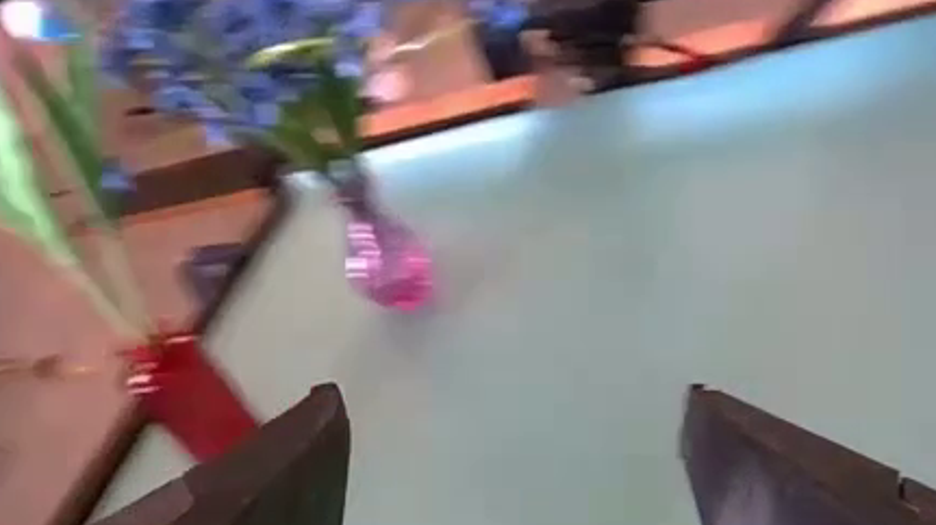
How much more forward travel do the fingers need to be level with the red vase?
a: 53.2 cm
b: 28.6 cm
c: 15.4 cm
Answer:
b
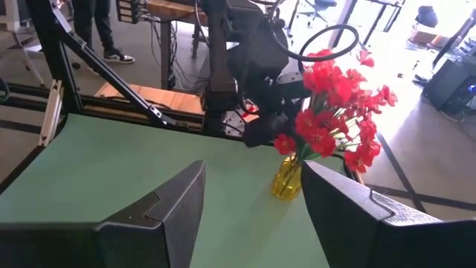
How much more forward travel do the fingers need to be level with the red flower at (285, 144)?
a: 12.4 cm
b: 18.9 cm
c: 28.8 cm
d: 8.2 cm
Answer:
c
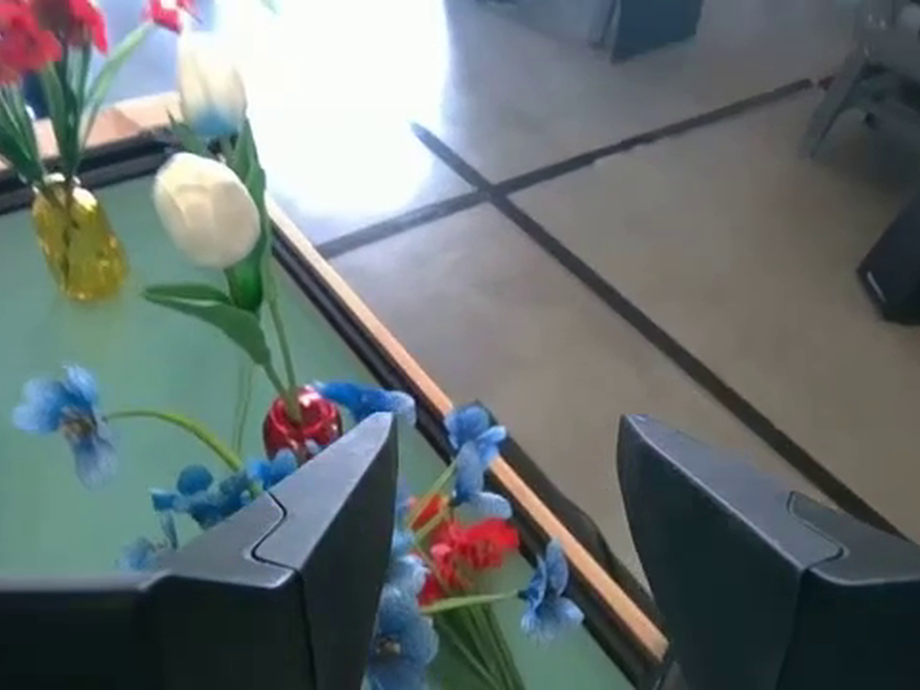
How much more forward travel do the fingers need to be level with the blue flower at (56, 409)?
a: 26.4 cm
b: 13.2 cm
c: 6.7 cm
Answer:
c
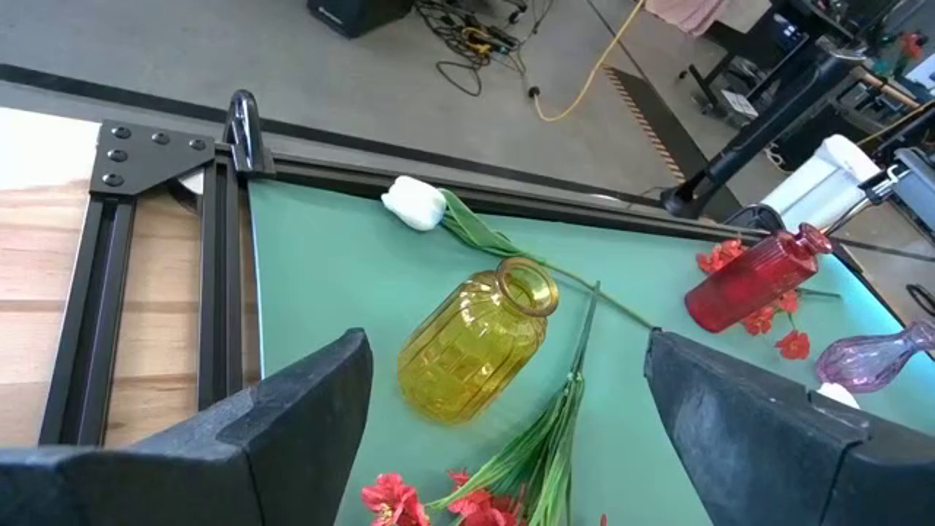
How much more forward travel do the fingers need to be level with the white tulip at (414, 199)?
a: 25.9 cm
b: 234.3 cm
c: 112.5 cm
d: 54.0 cm
Answer:
a
